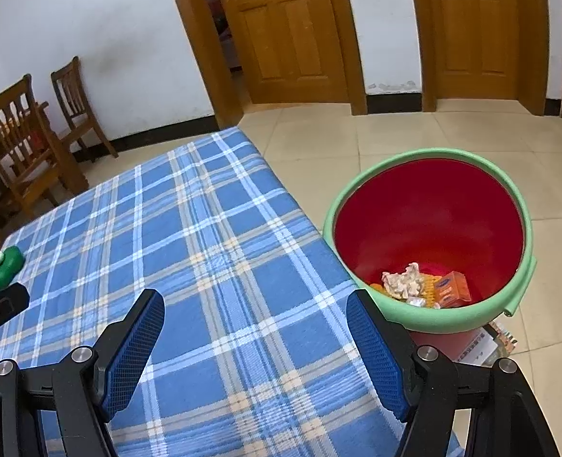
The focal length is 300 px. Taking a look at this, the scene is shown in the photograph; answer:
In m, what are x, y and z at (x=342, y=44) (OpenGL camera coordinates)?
(0.364, 1.021, -1.420)

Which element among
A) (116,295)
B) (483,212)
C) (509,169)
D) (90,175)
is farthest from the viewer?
(90,175)

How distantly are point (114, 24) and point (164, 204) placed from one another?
1924mm

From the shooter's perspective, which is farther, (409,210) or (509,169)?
(509,169)

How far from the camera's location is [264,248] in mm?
277

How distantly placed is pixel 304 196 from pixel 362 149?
435 millimetres

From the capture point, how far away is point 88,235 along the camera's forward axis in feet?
1.201

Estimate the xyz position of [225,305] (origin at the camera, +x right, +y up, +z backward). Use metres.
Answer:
(-0.045, -0.064, -0.238)

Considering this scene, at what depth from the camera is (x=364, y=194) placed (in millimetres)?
383

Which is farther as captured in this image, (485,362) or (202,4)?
(202,4)

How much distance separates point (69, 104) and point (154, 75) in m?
0.871

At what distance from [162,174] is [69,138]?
1.844 metres

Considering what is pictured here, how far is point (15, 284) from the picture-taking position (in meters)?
0.134

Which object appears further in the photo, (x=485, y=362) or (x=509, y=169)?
(x=509, y=169)

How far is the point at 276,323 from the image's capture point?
21.6 cm

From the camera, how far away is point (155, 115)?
1928mm

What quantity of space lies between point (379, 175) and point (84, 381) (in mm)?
386

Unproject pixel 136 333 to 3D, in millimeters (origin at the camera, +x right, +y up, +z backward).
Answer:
(-47, -35, -85)

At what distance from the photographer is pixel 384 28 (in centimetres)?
128.5

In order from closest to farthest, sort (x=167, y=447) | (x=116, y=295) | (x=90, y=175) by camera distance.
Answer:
1. (x=167, y=447)
2. (x=116, y=295)
3. (x=90, y=175)

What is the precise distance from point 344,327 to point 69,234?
0.423 m

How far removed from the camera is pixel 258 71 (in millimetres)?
1956

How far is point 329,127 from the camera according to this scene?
1644 mm
